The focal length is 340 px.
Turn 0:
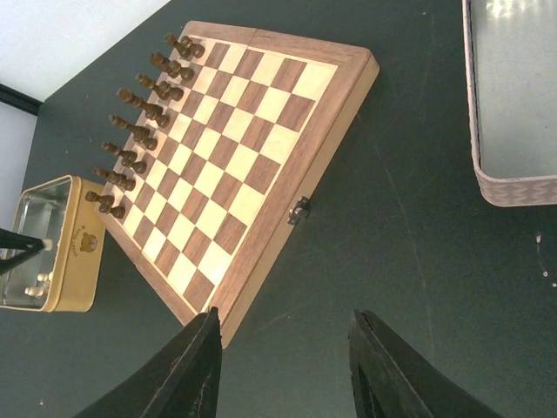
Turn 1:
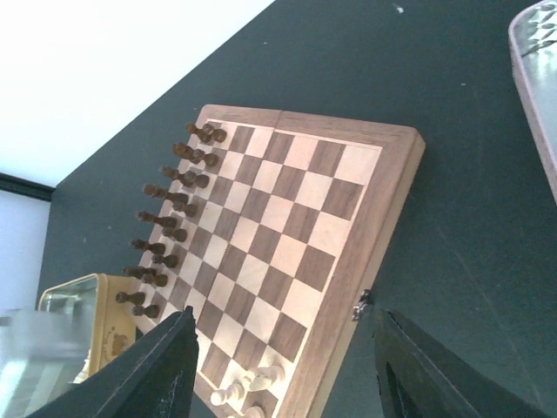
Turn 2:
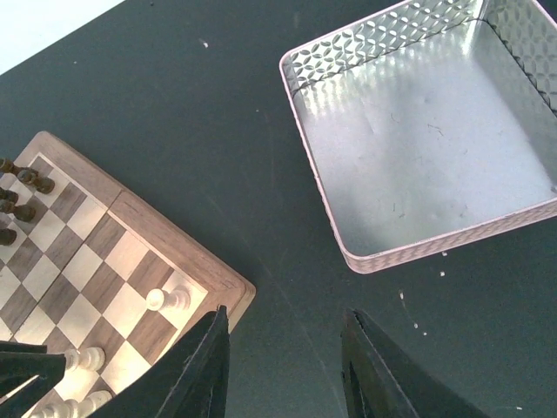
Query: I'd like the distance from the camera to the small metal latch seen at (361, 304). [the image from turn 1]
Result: The small metal latch seen at (361, 304) appears at a camera distance of 26.1 cm.
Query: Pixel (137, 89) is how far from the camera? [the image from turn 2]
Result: From the lens, pixel (137, 89) is about 36.4 cm away.
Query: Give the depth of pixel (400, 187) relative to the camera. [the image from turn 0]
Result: Relative to the camera, pixel (400, 187) sits at a depth of 25.5 cm.
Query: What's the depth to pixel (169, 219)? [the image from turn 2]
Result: The distance from the camera to pixel (169, 219) is 29.9 cm.
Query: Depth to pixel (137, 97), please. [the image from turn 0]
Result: Relative to the camera, pixel (137, 97) sits at a depth of 40.2 cm.
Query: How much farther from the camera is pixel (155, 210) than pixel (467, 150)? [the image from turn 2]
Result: Taking pixel (467, 150) as the reference, pixel (155, 210) is farther away by 4.2 cm.
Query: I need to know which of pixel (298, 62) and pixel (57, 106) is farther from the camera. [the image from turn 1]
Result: Of the pair pixel (298, 62) and pixel (57, 106), the one farther out is pixel (57, 106).
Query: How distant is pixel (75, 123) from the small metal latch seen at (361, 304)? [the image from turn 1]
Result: Pixel (75, 123) lies at a distance from the small metal latch seen at (361, 304) of about 64.5 cm.
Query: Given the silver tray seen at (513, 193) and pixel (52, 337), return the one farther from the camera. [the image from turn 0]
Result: Out of the silver tray seen at (513, 193) and pixel (52, 337), the one further from the camera is pixel (52, 337).
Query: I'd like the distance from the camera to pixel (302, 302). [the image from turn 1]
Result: The range from the camera to pixel (302, 302) is 27.9 cm.
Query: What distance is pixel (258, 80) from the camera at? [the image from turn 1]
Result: Looking through the camera, pixel (258, 80) is about 43.0 cm away.
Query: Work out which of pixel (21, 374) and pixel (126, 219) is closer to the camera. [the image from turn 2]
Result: Depth-wise, of pixel (21, 374) and pixel (126, 219), the nearer is pixel (21, 374).
